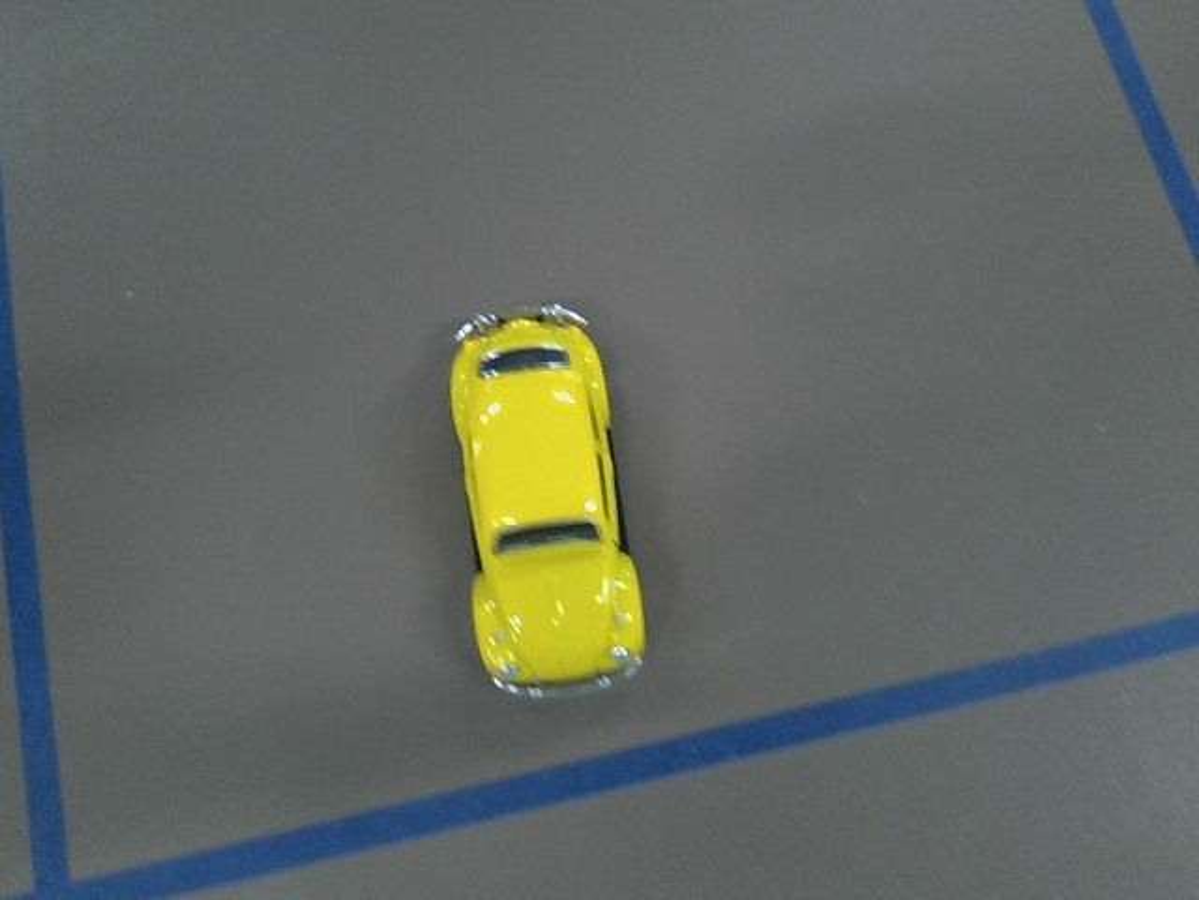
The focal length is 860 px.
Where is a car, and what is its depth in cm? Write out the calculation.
Position in the image: (555, 595)
Opposite edges: (470, 510), (617, 492)
Apparent size = √((617 − 470)² + (510 − 492)²) = 148 px
Physical size ≈ 4.1 cm
Depth = focal length × physical size ÷ apparent size = 860 × 4.1 ÷ 148 = 23.8 cm
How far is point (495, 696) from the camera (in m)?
0.258
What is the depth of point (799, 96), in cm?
30.5
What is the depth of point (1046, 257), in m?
0.289
